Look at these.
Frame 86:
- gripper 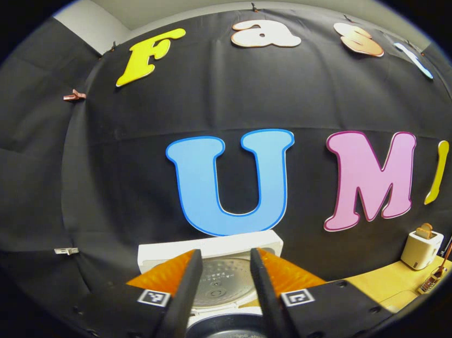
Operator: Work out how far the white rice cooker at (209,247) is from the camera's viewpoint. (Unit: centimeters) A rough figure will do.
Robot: 23 centimeters
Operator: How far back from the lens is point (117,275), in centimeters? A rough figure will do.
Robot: 48 centimeters
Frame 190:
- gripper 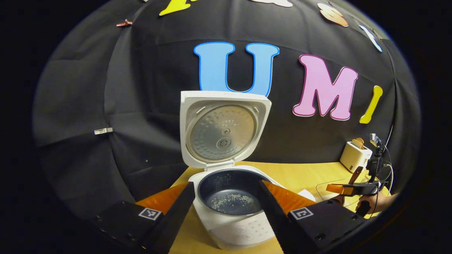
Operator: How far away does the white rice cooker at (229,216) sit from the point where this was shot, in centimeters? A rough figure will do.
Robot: 21 centimeters
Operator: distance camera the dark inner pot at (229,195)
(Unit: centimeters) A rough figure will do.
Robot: 38 centimeters
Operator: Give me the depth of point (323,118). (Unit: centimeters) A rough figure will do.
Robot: 49 centimeters
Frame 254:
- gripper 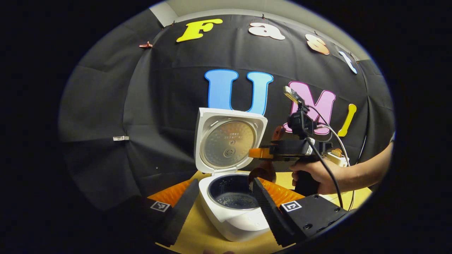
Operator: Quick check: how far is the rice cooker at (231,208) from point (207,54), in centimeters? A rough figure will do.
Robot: 72 centimeters
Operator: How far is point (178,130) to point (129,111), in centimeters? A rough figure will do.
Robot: 35 centimeters
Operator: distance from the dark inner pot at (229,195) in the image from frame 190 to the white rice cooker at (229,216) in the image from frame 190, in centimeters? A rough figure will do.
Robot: 18 centimeters
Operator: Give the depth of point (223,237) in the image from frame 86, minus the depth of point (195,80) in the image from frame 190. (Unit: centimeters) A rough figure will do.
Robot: -23 centimeters
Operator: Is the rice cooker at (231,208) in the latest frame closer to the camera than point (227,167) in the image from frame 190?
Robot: Yes
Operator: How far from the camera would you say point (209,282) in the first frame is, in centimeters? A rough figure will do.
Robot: 24 centimeters
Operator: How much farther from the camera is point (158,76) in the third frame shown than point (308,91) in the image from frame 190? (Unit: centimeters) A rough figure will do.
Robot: 7 centimeters
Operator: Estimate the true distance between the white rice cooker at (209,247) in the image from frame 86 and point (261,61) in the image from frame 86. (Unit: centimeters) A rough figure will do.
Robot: 53 centimeters
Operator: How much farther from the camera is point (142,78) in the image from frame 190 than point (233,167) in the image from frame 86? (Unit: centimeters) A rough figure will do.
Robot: 7 centimeters
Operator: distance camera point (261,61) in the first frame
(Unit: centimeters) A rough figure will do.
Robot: 41 centimeters
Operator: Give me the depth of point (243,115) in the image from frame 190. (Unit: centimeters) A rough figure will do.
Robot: 33 centimeters
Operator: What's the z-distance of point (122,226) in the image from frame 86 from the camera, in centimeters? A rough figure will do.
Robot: 52 centimeters
